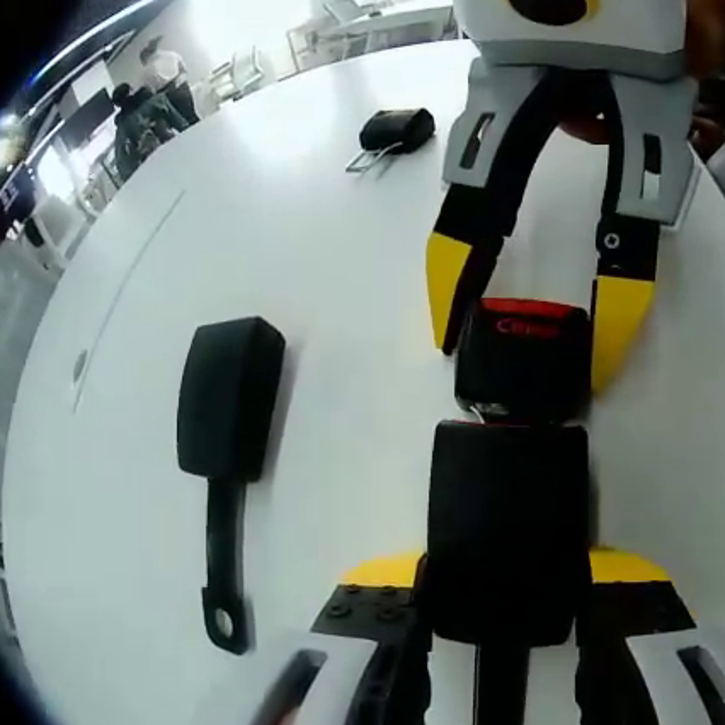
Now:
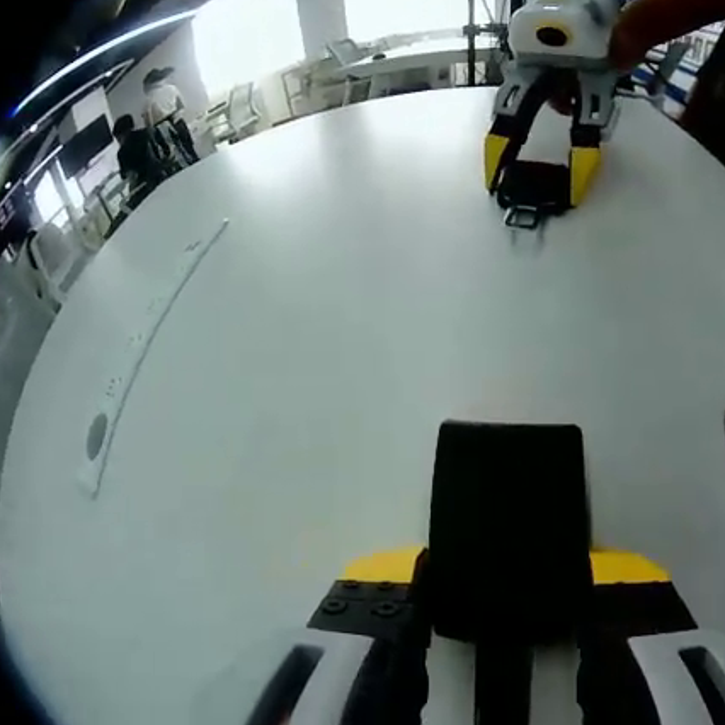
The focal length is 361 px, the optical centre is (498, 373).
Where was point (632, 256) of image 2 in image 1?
hidden
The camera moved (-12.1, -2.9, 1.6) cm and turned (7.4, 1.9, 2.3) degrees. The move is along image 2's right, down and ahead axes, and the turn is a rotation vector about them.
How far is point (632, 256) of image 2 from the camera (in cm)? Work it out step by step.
In image 1: hidden, so can't triangulate
Estimated depth ≈ 21.5 cm
